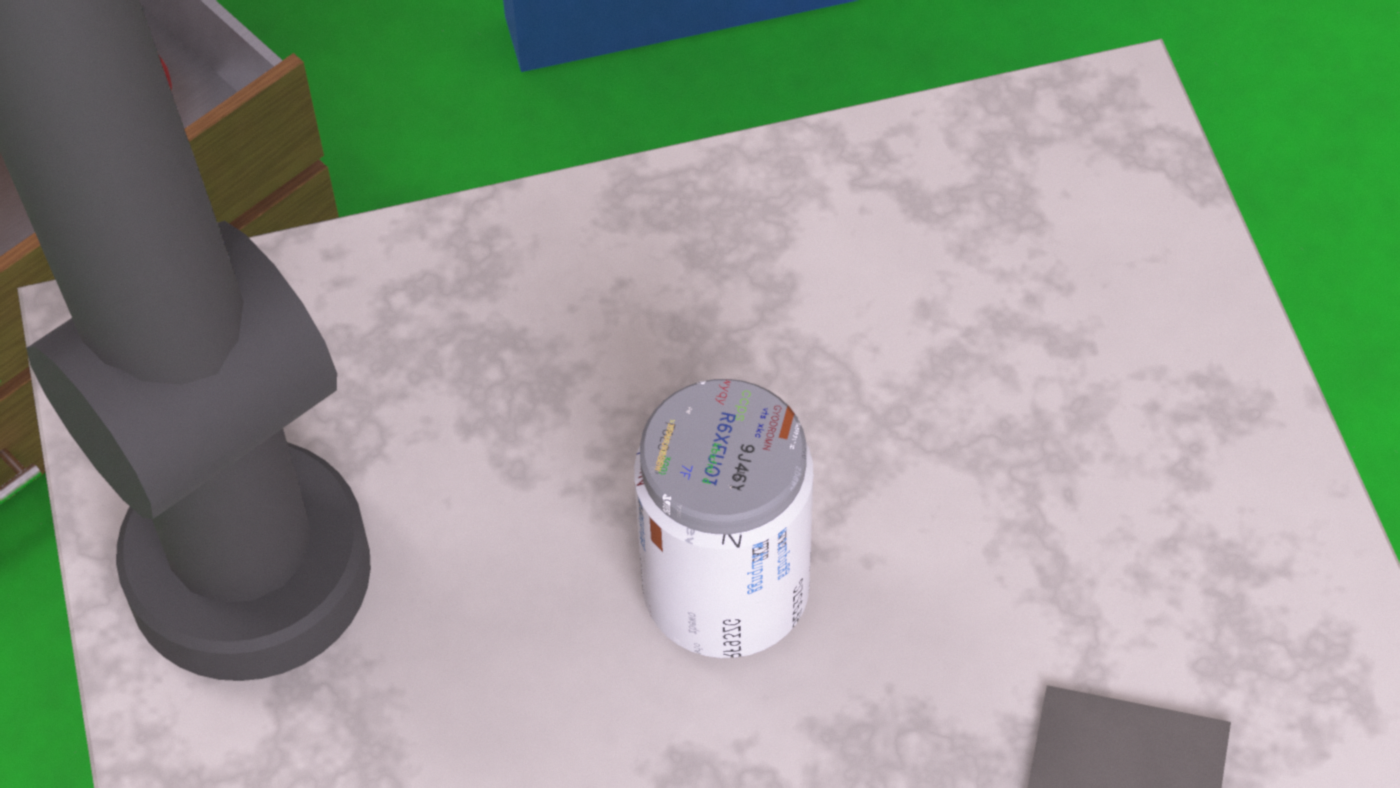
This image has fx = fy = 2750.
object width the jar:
7.4 cm.
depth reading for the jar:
114.5 cm.
